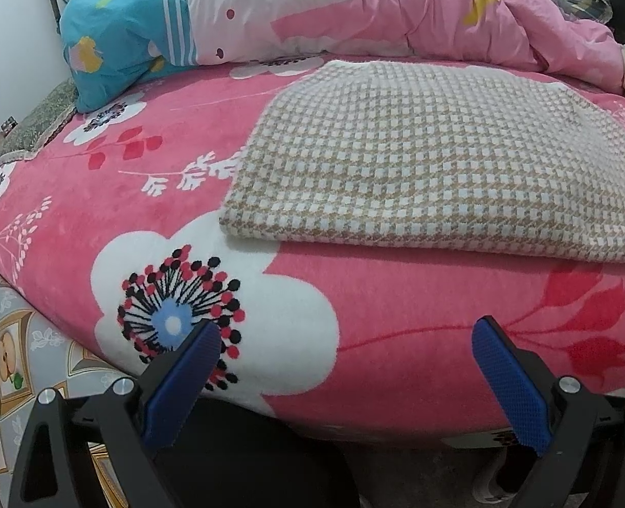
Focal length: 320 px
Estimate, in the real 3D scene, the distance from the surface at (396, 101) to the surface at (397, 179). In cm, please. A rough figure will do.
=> Roughly 9cm in a straight line.
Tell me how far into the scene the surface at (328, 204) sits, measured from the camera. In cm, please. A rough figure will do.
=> I'd estimate 24cm.
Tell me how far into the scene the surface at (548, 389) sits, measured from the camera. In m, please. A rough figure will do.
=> The camera is 0.06m from the surface at (548, 389).
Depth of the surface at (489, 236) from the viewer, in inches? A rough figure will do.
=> It's 8in away.
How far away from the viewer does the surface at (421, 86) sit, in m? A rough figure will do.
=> Its depth is about 0.28m.
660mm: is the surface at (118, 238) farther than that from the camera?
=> no
